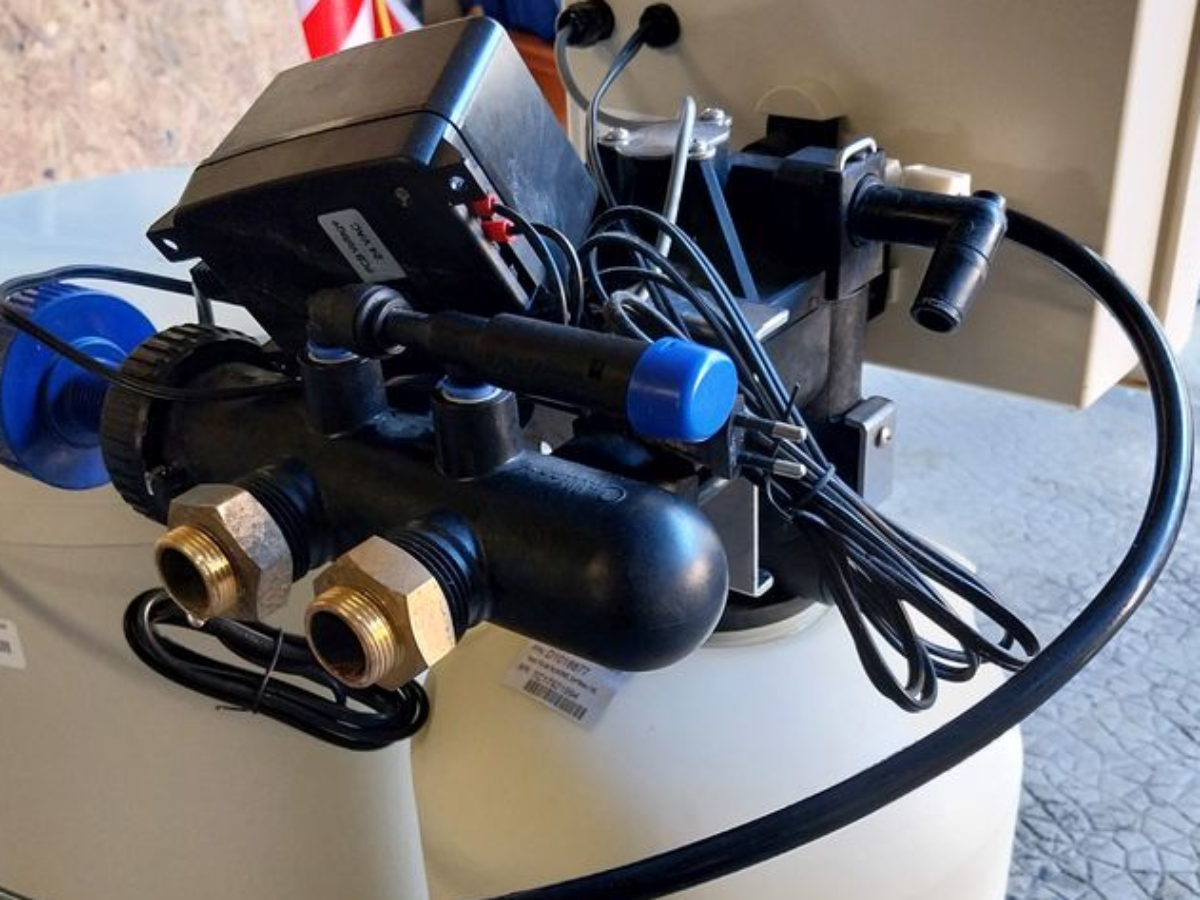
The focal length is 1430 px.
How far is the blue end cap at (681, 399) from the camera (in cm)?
36.3
